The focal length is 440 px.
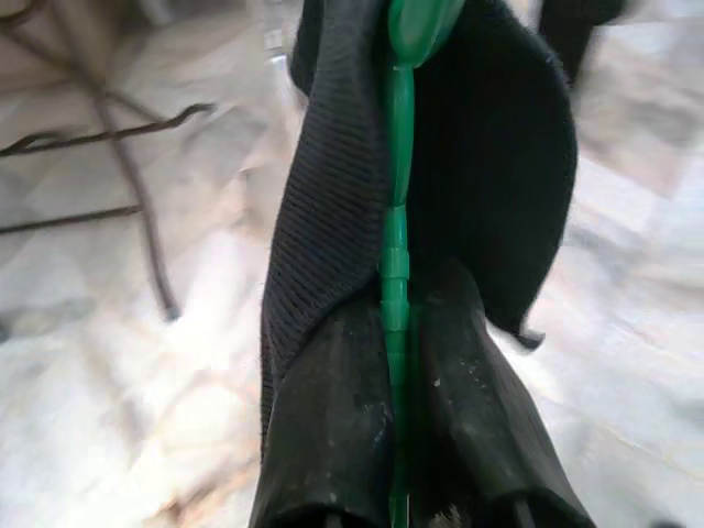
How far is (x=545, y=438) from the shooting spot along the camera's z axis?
0.203 feet

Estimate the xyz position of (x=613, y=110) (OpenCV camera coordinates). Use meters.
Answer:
(0.555, -0.323, 0.912)

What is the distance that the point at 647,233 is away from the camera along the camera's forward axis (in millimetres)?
816

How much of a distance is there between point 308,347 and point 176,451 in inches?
33.54

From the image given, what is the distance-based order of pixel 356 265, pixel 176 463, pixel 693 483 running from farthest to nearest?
1. pixel 176 463
2. pixel 693 483
3. pixel 356 265

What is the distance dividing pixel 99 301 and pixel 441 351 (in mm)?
1035

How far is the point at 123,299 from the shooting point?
92.4 cm

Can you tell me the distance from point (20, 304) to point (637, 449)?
4.066 ft

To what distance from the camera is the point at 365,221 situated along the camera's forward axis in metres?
0.07

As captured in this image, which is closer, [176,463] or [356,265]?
[356,265]

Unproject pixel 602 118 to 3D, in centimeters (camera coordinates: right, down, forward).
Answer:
(53.0, -30.6, 91.0)

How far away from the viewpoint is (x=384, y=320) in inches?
2.83

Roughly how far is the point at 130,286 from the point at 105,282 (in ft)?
0.23

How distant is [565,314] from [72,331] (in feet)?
3.23

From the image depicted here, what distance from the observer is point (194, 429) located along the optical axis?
79.6 centimetres

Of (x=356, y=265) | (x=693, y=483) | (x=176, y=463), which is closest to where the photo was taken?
(x=356, y=265)

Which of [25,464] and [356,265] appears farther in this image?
[25,464]

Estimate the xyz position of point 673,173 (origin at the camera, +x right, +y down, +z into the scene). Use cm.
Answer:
(63.3, -17.7, 84.5)

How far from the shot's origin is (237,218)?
3.145ft

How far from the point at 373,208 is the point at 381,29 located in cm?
3.0

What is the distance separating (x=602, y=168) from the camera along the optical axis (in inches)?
34.26

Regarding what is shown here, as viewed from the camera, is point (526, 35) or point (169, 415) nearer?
point (526, 35)

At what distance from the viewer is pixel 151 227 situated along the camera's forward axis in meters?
0.99
